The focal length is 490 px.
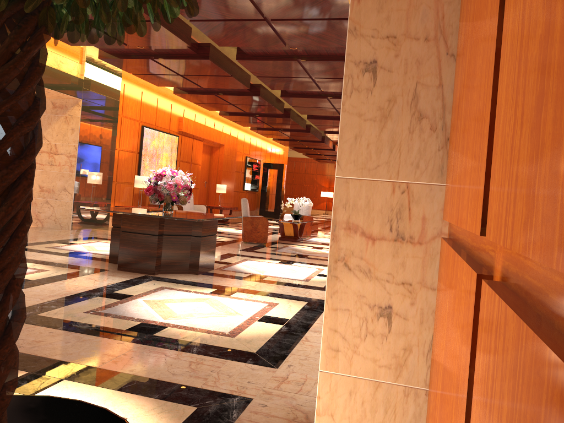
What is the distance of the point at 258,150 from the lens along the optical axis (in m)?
22.2

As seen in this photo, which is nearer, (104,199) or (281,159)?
(104,199)

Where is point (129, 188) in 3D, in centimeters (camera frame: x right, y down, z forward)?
(-383, -10, 1227)

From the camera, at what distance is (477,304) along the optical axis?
2.83ft

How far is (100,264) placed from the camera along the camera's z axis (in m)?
6.41

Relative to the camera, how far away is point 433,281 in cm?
142

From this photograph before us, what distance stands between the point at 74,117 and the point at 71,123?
0.12 meters

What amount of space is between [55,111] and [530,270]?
11.3 metres

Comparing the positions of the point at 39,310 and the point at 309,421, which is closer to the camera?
the point at 309,421

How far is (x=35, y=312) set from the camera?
13.0 feet

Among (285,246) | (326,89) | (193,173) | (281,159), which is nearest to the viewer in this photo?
(326,89)

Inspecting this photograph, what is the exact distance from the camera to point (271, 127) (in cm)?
1609

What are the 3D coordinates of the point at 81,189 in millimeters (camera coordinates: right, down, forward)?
(-4274, -59, 10389)

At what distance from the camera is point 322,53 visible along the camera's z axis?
7.67 m

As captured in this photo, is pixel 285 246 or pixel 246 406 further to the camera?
pixel 285 246

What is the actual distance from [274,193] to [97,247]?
17512mm

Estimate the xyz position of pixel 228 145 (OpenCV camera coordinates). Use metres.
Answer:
(-1.98, -1.73, 18.19)

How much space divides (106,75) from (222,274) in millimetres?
6588

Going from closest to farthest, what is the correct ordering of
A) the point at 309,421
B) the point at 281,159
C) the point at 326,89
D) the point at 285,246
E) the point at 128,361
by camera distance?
the point at 309,421
the point at 128,361
the point at 326,89
the point at 285,246
the point at 281,159

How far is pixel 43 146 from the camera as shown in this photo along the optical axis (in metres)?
10.4

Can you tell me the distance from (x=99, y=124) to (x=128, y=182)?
1926 mm

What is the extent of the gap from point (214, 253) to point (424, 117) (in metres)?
5.56

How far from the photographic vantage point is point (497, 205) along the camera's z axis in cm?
54
